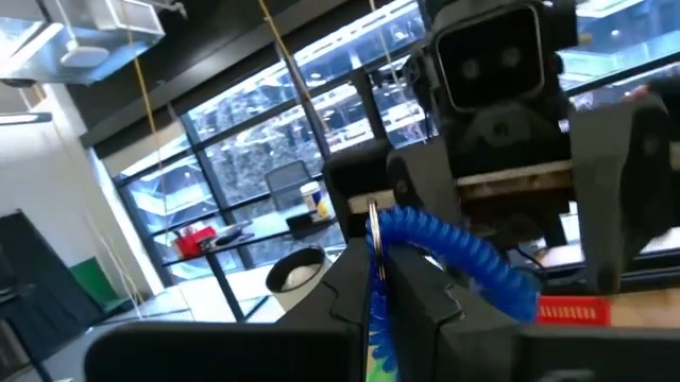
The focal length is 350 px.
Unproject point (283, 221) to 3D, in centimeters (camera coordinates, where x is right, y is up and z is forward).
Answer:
(-40.8, -18.3, 234.2)

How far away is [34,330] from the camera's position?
11.225 ft

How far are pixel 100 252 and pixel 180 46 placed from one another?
2.781m

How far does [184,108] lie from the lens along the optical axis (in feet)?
12.195

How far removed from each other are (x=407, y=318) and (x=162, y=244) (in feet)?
16.393

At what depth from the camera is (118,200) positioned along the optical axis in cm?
443.1

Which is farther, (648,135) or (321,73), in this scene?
(321,73)

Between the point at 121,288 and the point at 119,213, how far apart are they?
96.5 centimetres

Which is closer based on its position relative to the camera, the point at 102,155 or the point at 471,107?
the point at 471,107

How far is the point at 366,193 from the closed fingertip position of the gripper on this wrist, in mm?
90

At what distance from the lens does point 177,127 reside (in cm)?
382.3

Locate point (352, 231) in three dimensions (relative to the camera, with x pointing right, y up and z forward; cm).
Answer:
(0.5, -2.1, 19.5)

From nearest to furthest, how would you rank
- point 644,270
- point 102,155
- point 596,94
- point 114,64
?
point 644,270 < point 596,94 < point 114,64 < point 102,155

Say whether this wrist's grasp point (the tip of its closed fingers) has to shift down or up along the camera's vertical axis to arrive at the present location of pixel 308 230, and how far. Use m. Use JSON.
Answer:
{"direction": "down", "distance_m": 0.192}

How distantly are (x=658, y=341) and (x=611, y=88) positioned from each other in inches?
134.51

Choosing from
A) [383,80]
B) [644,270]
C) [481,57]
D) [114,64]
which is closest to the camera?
[481,57]

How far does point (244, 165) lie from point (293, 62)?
122.0 centimetres

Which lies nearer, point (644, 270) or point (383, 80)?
point (644, 270)

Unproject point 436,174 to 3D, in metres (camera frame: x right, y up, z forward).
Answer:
(0.041, 0.009, 0.151)

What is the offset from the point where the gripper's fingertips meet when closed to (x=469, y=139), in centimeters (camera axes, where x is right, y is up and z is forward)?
(5.3, 4.7, 6.2)

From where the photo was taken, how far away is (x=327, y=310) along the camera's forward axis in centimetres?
6.2

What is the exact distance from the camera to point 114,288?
14.475 feet

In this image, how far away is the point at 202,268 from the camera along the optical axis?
4.063 meters

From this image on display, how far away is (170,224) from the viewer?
4.331 meters

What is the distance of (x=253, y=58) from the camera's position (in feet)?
10.840

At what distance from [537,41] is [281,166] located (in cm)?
325.5

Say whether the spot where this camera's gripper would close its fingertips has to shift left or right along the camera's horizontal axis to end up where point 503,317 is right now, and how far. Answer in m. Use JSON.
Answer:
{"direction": "right", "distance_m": 0.018}
